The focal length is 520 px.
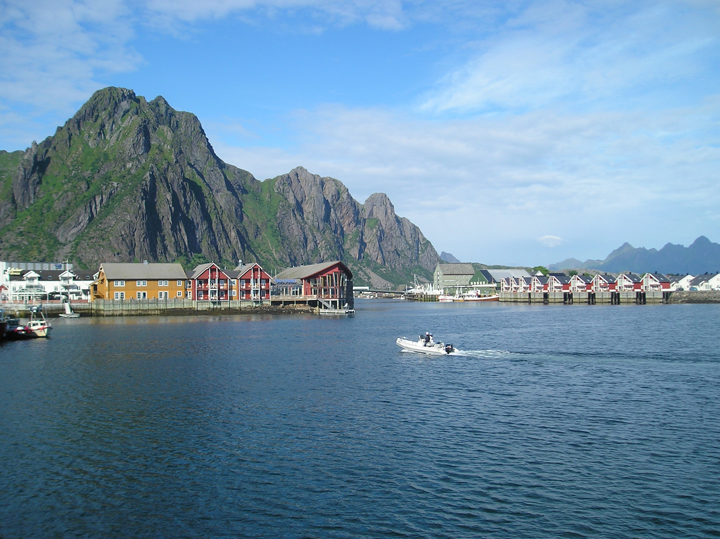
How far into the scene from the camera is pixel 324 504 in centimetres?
2014

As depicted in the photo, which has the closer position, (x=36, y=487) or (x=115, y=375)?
(x=36, y=487)

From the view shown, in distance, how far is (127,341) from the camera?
228 ft

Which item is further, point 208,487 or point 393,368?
point 393,368

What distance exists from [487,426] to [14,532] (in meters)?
22.3

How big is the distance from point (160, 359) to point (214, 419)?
25803 millimetres

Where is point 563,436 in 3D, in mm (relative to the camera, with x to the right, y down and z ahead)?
(10755, 8844, 27469)

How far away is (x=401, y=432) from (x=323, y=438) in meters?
4.29

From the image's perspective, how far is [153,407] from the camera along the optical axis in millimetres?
33906

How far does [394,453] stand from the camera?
25375 mm

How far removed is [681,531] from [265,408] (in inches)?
915

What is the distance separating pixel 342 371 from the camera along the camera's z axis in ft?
154

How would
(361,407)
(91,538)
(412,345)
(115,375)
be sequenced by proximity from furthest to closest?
(412,345), (115,375), (361,407), (91,538)

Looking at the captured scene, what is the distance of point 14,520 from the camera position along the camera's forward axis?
62.3 ft

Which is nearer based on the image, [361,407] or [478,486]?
[478,486]

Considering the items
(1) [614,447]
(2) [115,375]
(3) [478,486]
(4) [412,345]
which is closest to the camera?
(3) [478,486]

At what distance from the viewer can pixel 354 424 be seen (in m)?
30.0

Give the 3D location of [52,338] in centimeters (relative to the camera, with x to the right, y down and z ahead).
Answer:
(-4415, 993, 7469)

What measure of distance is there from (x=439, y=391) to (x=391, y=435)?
36.7 feet

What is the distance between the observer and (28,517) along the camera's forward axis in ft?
63.1

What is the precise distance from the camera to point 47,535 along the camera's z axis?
17891mm

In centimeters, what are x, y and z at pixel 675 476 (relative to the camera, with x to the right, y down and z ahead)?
(1339, 879, 2205)

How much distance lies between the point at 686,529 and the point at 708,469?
632 cm
